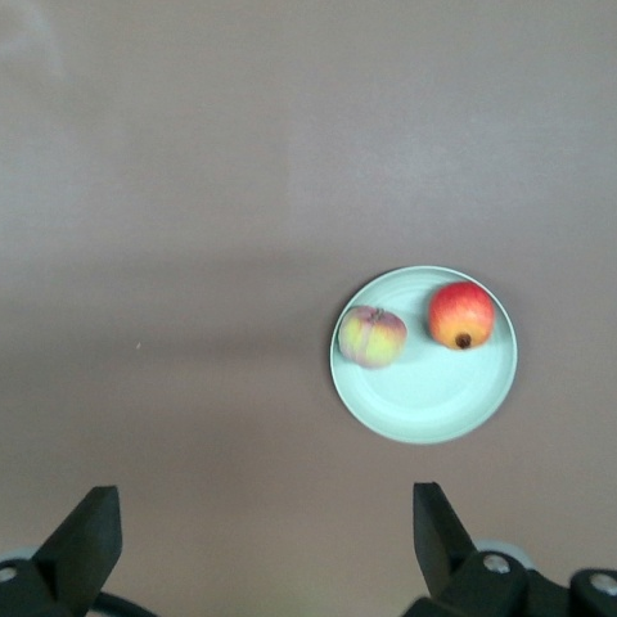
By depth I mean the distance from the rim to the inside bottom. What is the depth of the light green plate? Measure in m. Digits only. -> 0.014
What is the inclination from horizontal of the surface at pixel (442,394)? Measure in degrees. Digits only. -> 2
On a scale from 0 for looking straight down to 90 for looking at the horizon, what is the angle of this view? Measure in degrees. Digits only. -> 12
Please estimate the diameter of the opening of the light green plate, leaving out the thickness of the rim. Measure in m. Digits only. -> 0.212
